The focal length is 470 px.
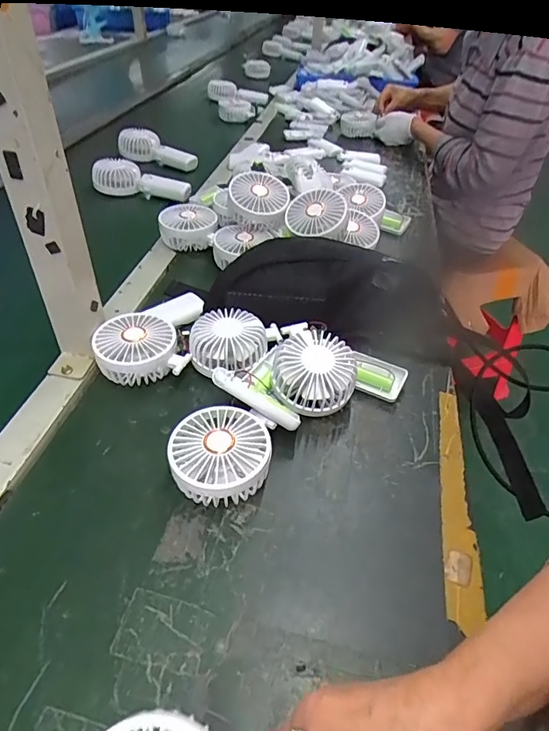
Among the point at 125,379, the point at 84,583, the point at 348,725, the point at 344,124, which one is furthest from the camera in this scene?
the point at 344,124

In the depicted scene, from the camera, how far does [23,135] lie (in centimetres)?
36.7

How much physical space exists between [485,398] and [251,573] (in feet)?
1.177

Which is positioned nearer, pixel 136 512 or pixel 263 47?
pixel 136 512

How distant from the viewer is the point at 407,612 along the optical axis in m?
0.346

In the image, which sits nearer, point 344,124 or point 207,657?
point 207,657

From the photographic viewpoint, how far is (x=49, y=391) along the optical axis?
0.483 metres

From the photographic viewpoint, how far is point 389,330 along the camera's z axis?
1.880 feet

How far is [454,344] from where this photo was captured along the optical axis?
577mm

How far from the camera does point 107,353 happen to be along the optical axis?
19.15 inches

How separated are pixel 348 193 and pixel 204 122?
0.734 metres

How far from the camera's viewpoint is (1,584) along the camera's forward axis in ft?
1.157

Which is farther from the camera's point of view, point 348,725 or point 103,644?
point 103,644

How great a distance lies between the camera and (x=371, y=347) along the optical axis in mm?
557

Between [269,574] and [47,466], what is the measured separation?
0.227 meters

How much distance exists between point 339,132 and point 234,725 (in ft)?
3.982

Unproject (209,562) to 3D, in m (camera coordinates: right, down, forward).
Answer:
(-0.052, 0.156, 0.370)

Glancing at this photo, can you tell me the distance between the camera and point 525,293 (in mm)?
1233

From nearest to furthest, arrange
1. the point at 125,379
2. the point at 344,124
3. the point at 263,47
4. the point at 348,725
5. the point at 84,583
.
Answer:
the point at 348,725, the point at 84,583, the point at 125,379, the point at 344,124, the point at 263,47

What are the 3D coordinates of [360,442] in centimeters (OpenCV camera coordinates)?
(8.5, 7.6, 46.0)

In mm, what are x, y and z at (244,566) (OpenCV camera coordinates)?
(-24, 158, 368)

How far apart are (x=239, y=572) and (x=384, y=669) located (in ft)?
0.400

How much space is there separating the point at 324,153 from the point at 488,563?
40.03 inches
